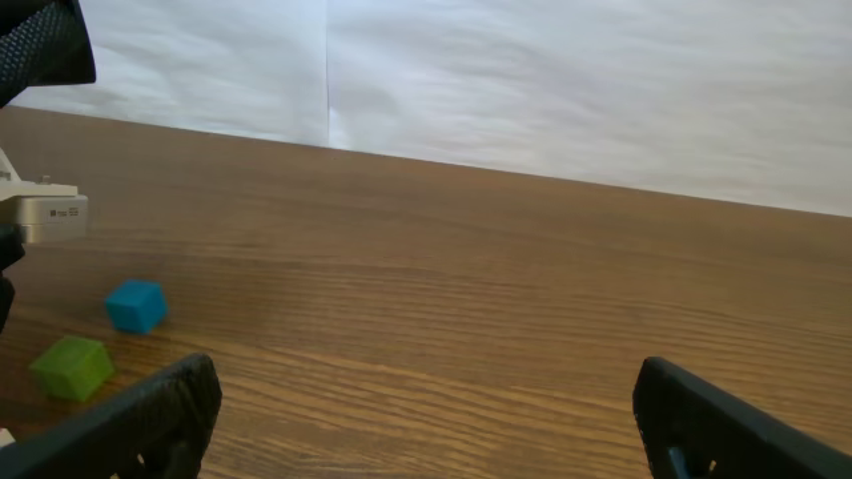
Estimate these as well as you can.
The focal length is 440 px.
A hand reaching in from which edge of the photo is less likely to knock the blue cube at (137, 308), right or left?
right

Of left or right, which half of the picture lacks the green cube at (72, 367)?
right

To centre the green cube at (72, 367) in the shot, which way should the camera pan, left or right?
left

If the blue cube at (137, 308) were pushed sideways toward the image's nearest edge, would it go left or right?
left

